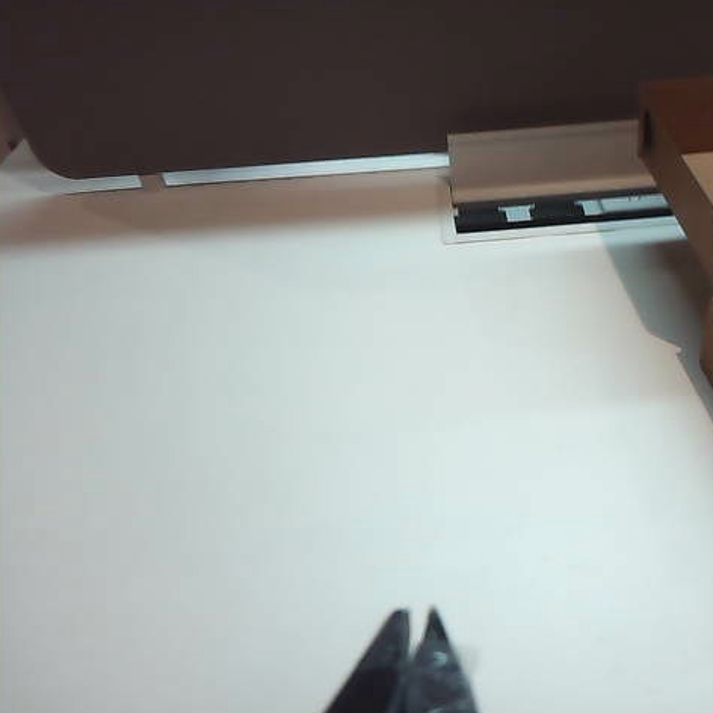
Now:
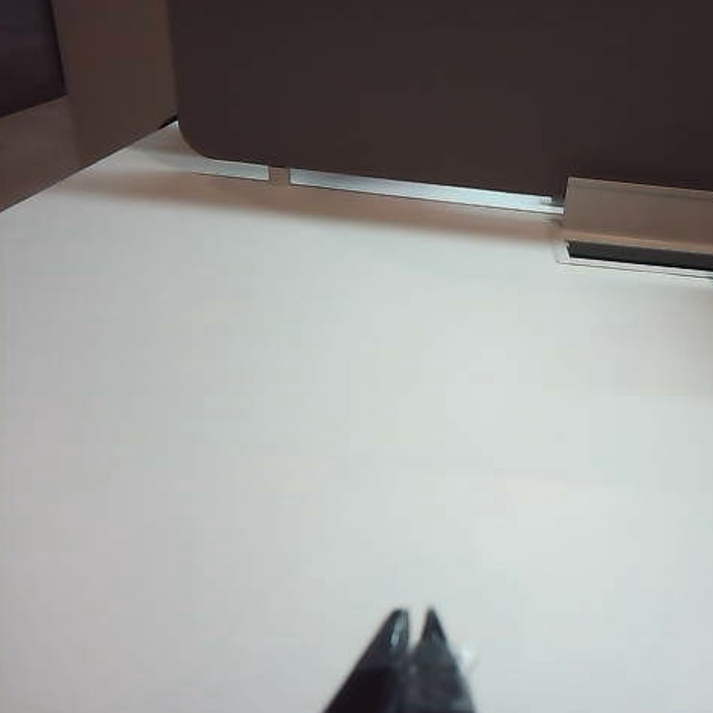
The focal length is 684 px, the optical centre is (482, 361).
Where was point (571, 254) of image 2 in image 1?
[458, 228]
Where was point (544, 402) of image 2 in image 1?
[415, 449]
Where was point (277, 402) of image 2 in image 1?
[155, 507]
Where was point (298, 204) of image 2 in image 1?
[175, 216]
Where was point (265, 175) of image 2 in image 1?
[137, 183]
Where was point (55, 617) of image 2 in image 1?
out of view
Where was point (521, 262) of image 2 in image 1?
[406, 250]
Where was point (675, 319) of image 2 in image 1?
[557, 301]
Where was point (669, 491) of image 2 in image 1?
[525, 540]
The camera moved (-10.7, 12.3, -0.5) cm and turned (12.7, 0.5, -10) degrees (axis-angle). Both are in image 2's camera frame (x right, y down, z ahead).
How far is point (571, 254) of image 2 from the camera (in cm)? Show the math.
Match in image 1: (458, 228)
Lens distortion: small
Without the rotation = (458, 228) rotated by (-12.7, -0.5, 10) degrees = (462, 378)
Disparity in y = 378 - 254 = 124 px
Pixels from centre = 378 - 361 = 17 px
Depth = (focal length · move down - pixels from centre · move ahead) / disparity = (684 · 12.3 - 17 · (-0.5)) / 124 = (8413.2 - (-8.5)) / 124 = 8421.7 / 124 = 67.9 cm
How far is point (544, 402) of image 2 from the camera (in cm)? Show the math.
Match in image 1: (415, 449)
Lens distortion: small
Without the rotation = (415, 449) rotated by (-12.7, -0.5, 10) degrees = (376, 595)
Disparity in y = 595 - 402 = 193 px
Pixels from centre = 595 - 361 = 234 px
Depth = (focal length · move down - pixels from centre · move ahead) / disparity = (684 · 12.3 - 234 · (-0.5)) / 193 = (8413.2 - (-117)) / 193 = 8530.2 / 193 = 44.2 cm
